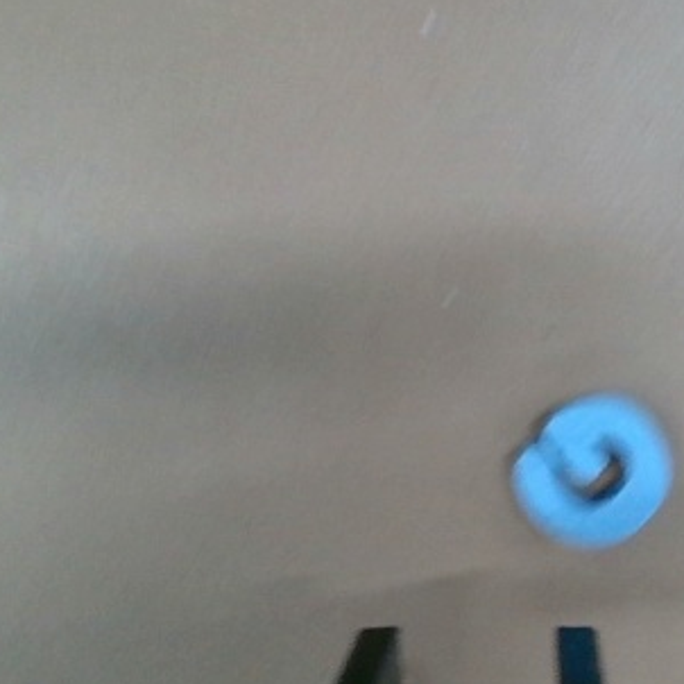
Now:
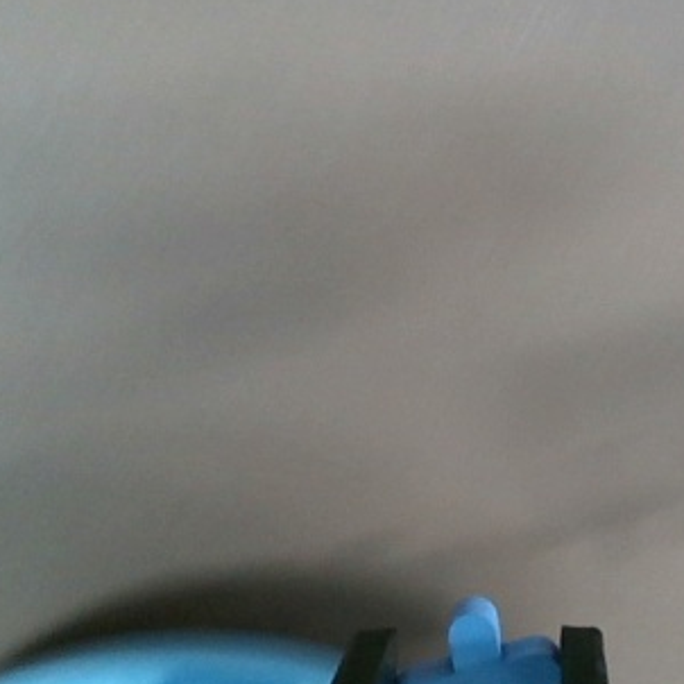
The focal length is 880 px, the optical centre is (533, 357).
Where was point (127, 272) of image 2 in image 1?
out of view
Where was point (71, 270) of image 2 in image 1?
out of view
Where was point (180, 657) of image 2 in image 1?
out of view
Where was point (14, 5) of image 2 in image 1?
out of view
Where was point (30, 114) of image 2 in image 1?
out of view
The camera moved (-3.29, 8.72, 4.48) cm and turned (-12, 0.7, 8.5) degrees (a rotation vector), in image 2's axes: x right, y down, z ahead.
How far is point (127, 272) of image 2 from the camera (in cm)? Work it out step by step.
In image 1: out of view, so can't triangulate
Depth by eye ~ 18.0 cm
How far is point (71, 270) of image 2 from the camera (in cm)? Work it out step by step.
In image 1: out of view, so can't triangulate
Depth by eye ~ 17.9 cm
